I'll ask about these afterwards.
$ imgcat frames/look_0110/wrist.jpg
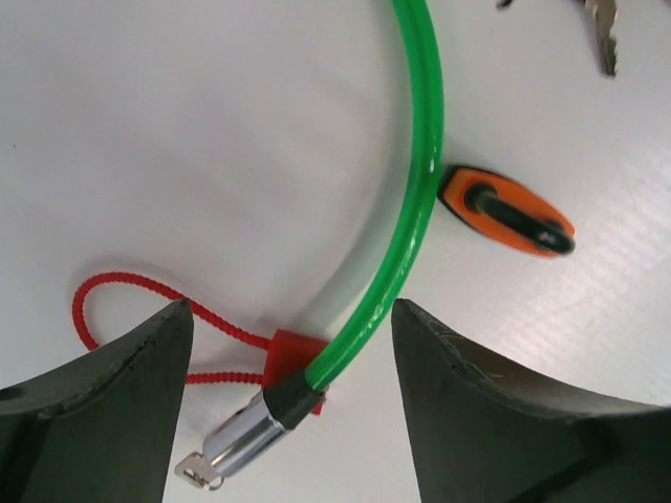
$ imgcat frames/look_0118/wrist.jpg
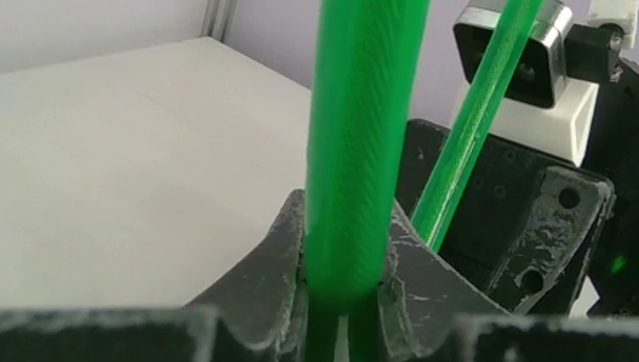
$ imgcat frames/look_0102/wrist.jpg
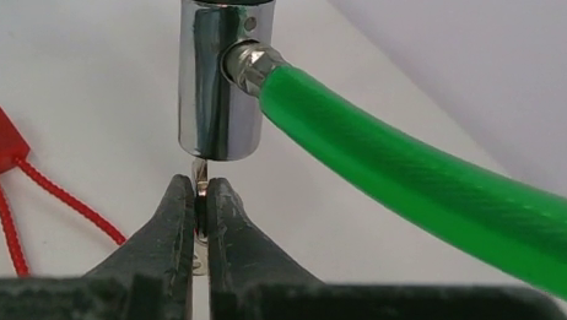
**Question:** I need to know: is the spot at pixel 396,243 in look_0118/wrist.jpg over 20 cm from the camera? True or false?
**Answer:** false

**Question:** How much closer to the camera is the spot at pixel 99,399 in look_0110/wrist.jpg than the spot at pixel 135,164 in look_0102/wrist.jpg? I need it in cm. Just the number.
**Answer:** 24.2

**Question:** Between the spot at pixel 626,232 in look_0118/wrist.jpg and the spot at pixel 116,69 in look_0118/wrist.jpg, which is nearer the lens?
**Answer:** spot at pixel 626,232 in look_0118/wrist.jpg

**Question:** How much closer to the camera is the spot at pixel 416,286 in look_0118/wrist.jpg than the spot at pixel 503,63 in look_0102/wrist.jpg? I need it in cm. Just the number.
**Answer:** 49.2

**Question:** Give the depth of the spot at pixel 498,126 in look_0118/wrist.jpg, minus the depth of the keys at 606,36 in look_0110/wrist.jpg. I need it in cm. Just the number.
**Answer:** 6.0

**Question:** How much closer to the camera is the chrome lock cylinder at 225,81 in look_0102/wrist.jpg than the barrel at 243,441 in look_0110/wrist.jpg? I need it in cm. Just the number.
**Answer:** 7.6

